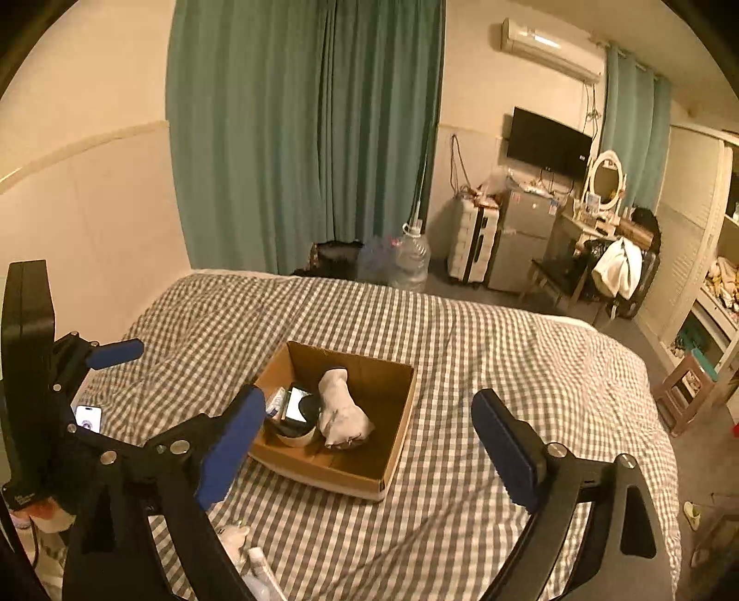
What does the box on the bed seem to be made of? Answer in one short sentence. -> It seems to be made of brown cardboard.
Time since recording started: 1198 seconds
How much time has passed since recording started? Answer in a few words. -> 1198 seconds
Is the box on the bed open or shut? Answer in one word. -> Open
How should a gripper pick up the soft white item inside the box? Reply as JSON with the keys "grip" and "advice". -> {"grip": "gentle", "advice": "Reach in from above, close softly around its middle and lift straight up clear of the box sides."}
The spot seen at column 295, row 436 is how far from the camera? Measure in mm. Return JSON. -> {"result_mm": 395}
